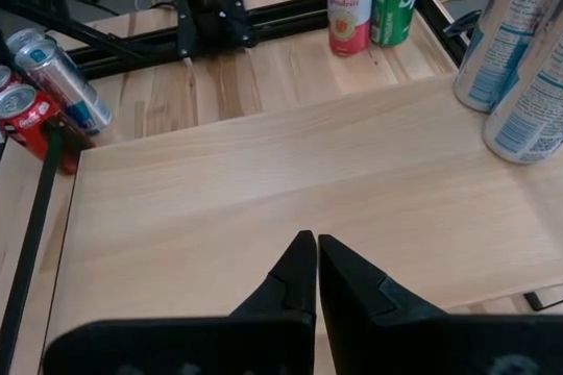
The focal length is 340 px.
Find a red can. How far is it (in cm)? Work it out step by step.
Position in the image: (341, 26)
Edges: (329, 27), (369, 27)
Size in pixels = 369 - 329 = 40 px
Actual size ≈ 6.1 cm
Distance = focal length * actual size / size in pixels = 340 * 6.1 / 40 = 51.9 cm
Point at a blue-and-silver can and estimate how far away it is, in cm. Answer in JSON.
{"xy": [42, 58], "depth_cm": 43.7}
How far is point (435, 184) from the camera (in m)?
0.255
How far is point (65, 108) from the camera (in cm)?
47.4
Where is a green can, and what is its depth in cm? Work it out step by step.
Position in the image: (387, 21)
Edges: (371, 21), (409, 24)
Size in pixels = sqrt((409 - 371)^2 + (24 - 21)^2) = 38 px
Actual size ≈ 6.0 cm
Distance = focal length * actual size / size in pixels = 340 * 6.0 / 38 = 53.7 cm
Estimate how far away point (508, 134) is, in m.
0.240
